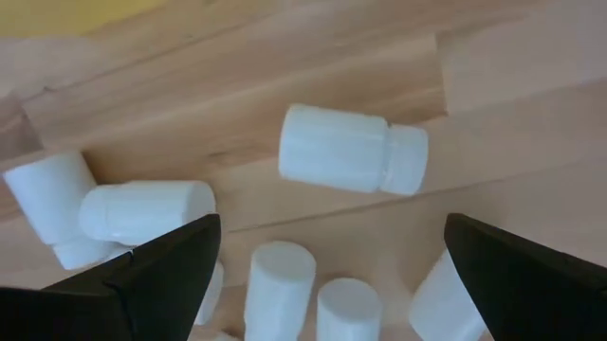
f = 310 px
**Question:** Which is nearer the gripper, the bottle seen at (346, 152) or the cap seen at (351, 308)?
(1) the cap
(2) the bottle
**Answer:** (2) the bottle

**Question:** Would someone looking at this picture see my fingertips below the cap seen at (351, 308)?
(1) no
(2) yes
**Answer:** (1) no

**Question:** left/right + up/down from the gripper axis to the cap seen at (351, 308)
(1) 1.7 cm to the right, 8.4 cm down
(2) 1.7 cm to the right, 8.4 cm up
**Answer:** (1) 1.7 cm to the right, 8.4 cm down

